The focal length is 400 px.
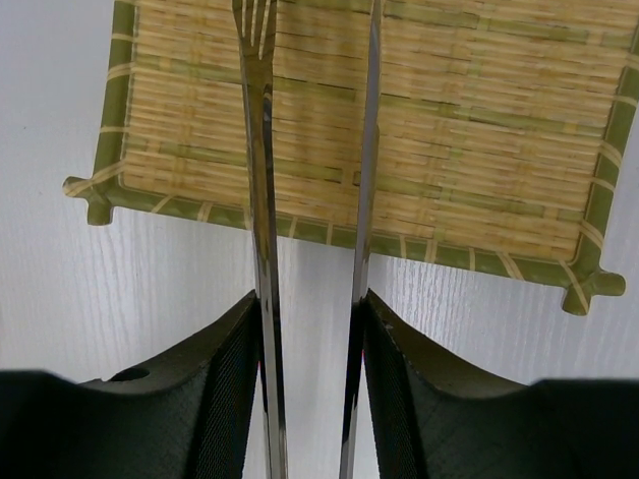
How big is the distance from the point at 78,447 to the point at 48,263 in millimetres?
199

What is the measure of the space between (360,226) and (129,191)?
99 millimetres

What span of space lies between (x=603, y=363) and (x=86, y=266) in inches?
10.02

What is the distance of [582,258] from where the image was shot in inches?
6.12

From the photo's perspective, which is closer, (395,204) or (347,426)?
(395,204)

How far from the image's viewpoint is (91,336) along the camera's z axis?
0.680 ft

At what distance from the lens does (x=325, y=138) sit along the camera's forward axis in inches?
6.72

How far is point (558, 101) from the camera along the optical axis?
0.520ft

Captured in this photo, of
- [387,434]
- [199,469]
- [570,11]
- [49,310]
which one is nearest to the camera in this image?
[199,469]

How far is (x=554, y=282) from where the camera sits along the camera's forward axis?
0.16 metres

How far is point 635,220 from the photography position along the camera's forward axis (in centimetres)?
17.0

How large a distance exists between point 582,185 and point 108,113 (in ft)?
0.65

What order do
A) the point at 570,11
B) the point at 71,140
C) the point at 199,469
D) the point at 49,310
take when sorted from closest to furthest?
the point at 199,469 → the point at 570,11 → the point at 71,140 → the point at 49,310

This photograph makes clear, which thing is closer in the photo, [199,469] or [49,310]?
[199,469]

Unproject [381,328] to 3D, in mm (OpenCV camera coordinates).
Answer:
(16, 23, 104)

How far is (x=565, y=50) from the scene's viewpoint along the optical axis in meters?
0.15

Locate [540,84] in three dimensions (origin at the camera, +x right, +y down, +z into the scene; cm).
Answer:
(8.9, -6.2, 15.8)

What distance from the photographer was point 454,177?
0.551 feet

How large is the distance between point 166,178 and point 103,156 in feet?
0.09

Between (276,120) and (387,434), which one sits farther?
(276,120)

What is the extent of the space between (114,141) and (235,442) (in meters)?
0.13

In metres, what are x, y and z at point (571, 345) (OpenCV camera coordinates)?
(0.118, 0.049, 0.184)

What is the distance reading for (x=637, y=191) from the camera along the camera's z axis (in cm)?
16.8
